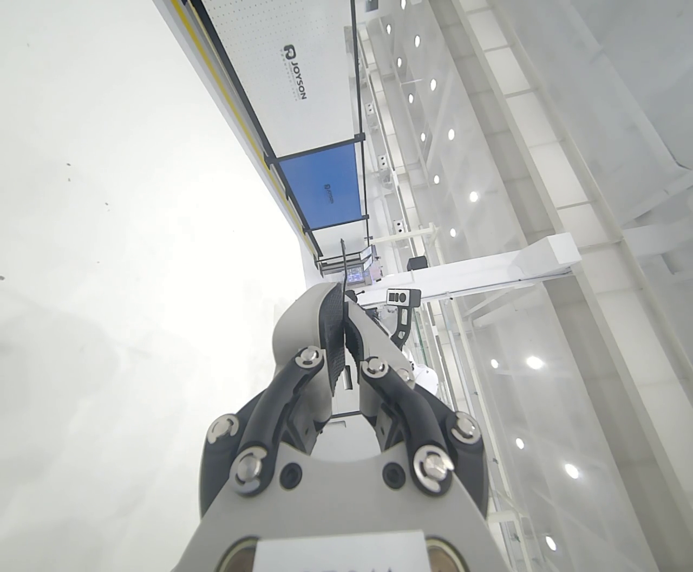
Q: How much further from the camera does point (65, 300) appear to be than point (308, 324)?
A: Compared with point (308, 324), point (65, 300) is farther from the lens by 4.7 cm.
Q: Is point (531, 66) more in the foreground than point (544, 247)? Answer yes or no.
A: No.
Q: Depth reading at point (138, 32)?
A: Point (138, 32) has a depth from the camera of 24.8 cm.
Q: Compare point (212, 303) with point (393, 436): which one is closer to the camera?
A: Between point (212, 303) and point (393, 436), the one closer to the camera is point (393, 436).
